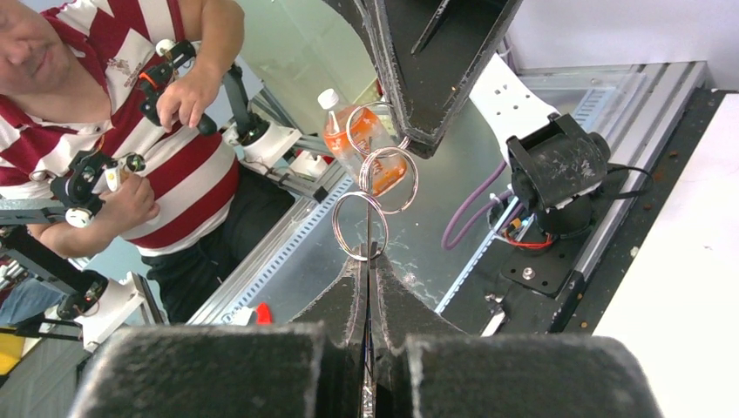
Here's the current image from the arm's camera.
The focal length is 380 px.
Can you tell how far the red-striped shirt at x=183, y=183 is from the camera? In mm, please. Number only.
884
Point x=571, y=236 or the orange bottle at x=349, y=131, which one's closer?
point x=571, y=236
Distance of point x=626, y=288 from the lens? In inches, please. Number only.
15
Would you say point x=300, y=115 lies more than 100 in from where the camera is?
no
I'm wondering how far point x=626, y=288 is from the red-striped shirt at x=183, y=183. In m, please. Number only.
0.88
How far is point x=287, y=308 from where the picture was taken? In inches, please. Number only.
25
